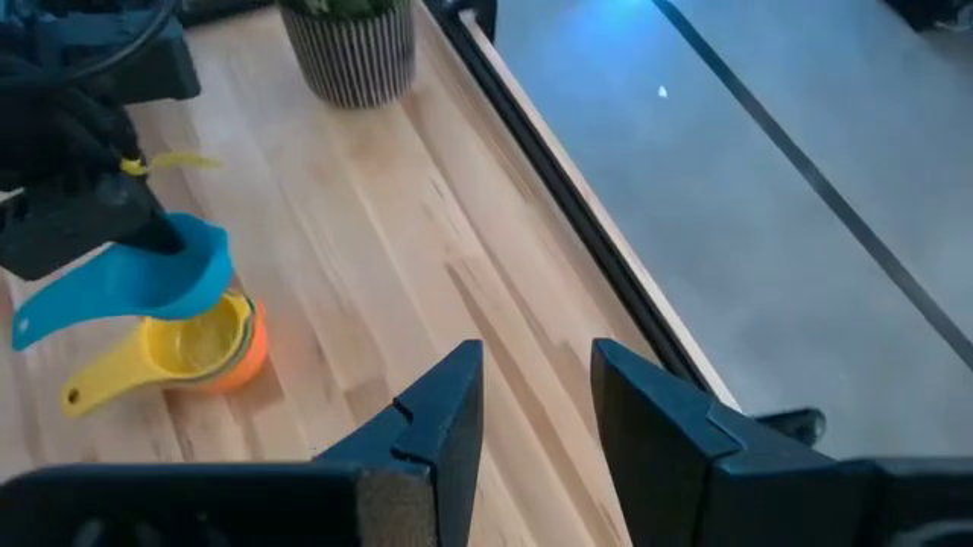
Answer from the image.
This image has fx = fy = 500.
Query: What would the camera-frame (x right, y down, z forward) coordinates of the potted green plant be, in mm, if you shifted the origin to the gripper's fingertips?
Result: (-144, -243, 347)
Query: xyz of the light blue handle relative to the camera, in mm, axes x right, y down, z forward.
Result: (-226, 3, 304)
